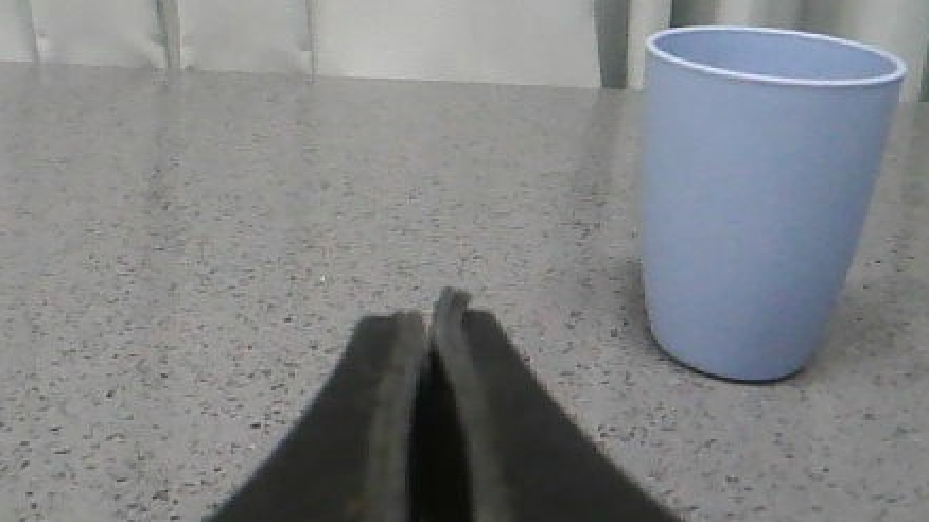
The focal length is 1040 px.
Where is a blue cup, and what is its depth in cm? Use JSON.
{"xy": [764, 117], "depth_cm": 30.1}
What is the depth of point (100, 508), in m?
0.27
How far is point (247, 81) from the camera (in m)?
0.68
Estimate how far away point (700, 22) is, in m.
0.72
